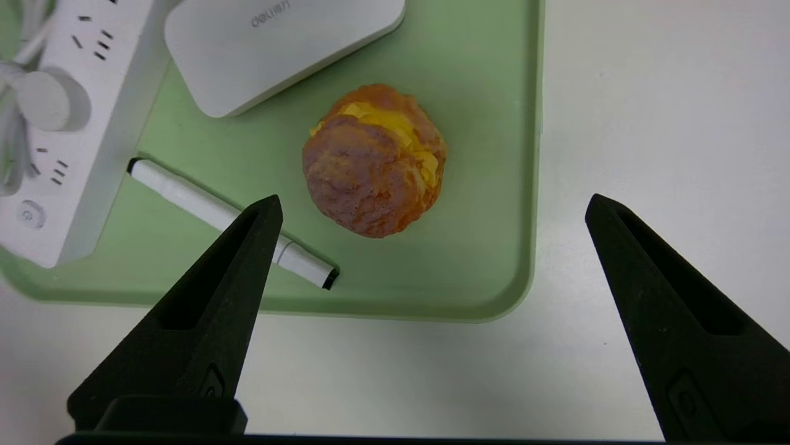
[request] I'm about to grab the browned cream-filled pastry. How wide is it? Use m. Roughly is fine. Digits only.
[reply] 0.07
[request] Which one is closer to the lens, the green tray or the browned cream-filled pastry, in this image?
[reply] browned cream-filled pastry
